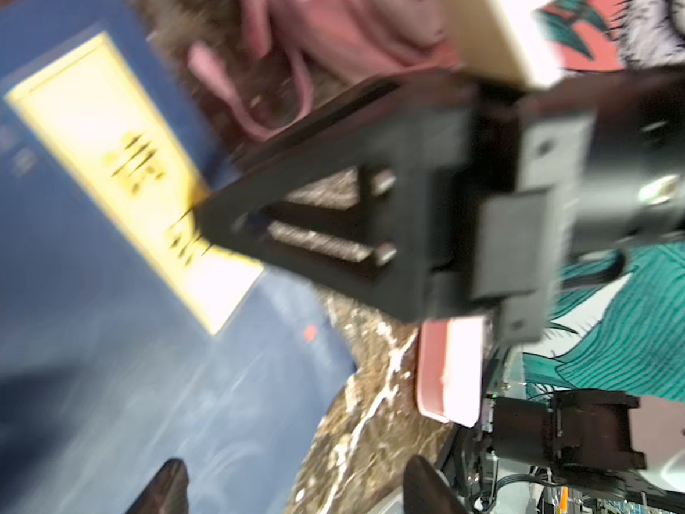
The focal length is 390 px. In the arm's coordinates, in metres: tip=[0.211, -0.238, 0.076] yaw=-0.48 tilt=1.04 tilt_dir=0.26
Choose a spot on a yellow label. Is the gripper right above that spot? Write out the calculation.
Yellow label: at (84, 104)
Where the gripper would land: (141, 434)
Error right in the image ~ -0.030 m
Error up in the image ~ 0.095 m
Image right, in the arm's axes = (cos(yaw), sin(yaw)) = (cos(-0.48), sin(-0.48)) = (0.887, -0.462)
Image up, in the arm's axes = (-sin(yaw), cos(yaw)) = (0.462, 0.887)
Move = error right * image right + error up * image up = -0.030 * (0.887, -0.462) + 0.095 * (0.462, 0.887) = (0.017, 0.098) m
Goal = tip + move = (0.211, -0.238) + (0.017, 0.098) = (0.228, -0.140) m
Length of the move = sqrt(0.017**2 + 0.098**2) = 0.099 m
Lined up (within 0.02 m)? 0.099 >= 0.02, so no
